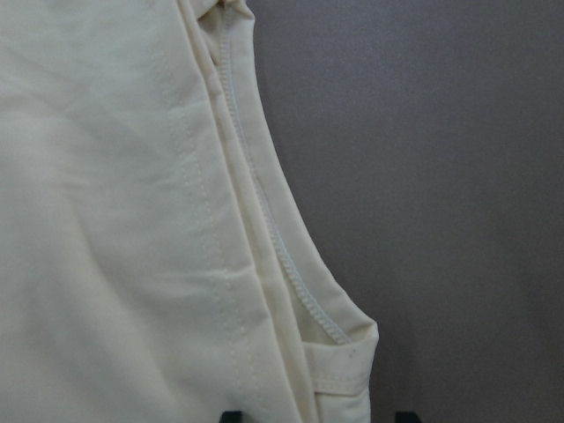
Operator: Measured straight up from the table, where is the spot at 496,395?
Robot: 0.0 centimetres
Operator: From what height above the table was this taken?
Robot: 17.1 centimetres
